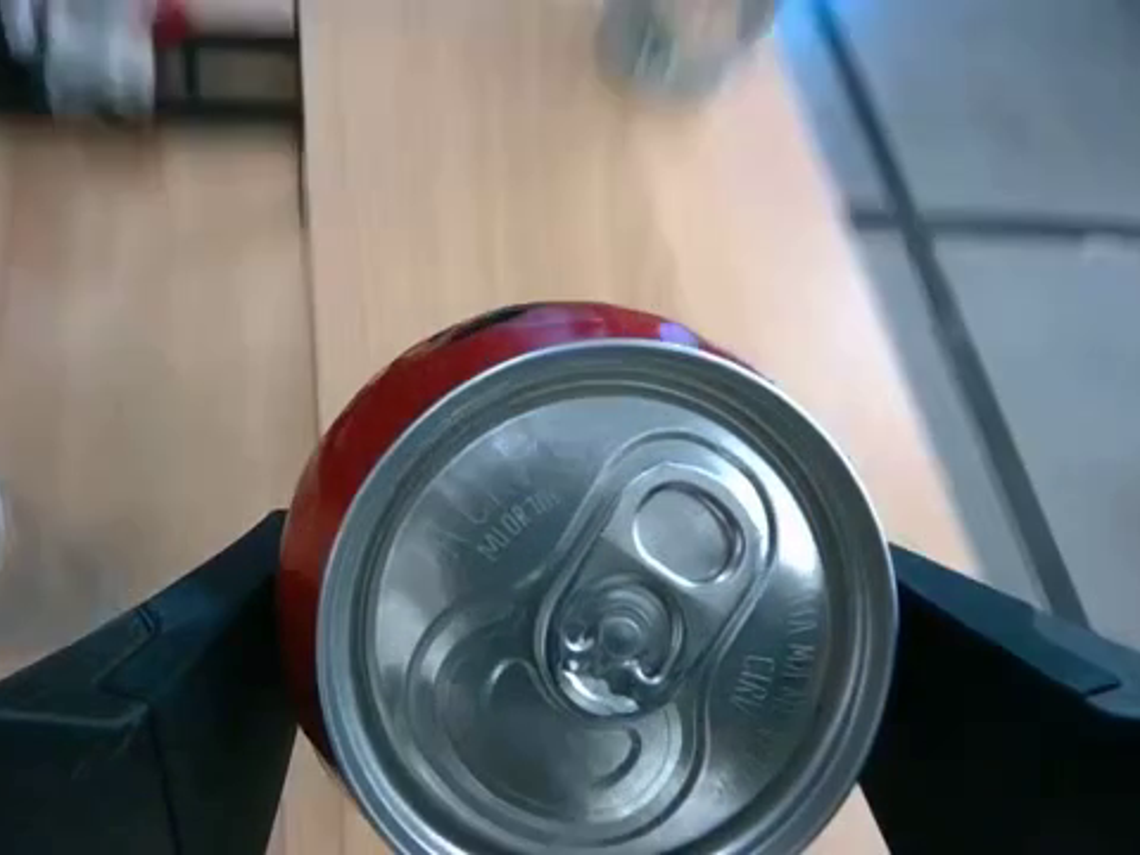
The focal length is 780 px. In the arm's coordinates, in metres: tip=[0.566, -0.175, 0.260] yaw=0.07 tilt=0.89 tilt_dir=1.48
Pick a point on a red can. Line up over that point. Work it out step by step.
Red can: pixel (592, 597)
Going straight down, the gripper lands at: (579, 550)
Error right in the image ≈ -0.007 m
Error up in the image ≈ -0.017 m
Image right, in the arm's axes = (cos(yaw), sin(yaw)) = (cos(0.07), sin(0.07)) = (0.998, 0.070)
Image up, in the arm's axes = (-sin(yaw), cos(yaw)) = (-0.070, 0.998)
Move = error right × image right + error up × image up = -0.007 × (0.998, 0.070) + (-0.017) × (-0.070, 0.998) = (-0.006, -0.017) m
Target = tip + move = (0.566, -0.175) + (-0.006, -0.017) = (0.560, -0.192) m
Distance to move = √((-0.006)² + (-0.017)²) = 0.018 m
Already lined up (within 0.02 m)? 0.018 < 0.02, so yes
